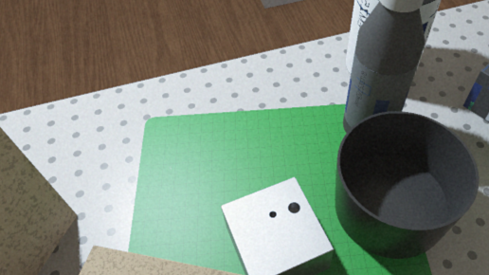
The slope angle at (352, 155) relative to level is 86 degrees.
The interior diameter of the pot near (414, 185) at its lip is 9.7 cm.
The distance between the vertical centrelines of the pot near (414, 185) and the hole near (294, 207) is 8.4 cm.
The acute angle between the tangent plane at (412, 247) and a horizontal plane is 86 degrees.
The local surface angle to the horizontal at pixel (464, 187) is 87 degrees.
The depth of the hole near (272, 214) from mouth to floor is 0.8 cm.
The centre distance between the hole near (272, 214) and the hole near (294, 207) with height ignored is 1.6 cm.
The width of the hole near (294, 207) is 1.0 cm.
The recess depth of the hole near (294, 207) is 0.9 cm.
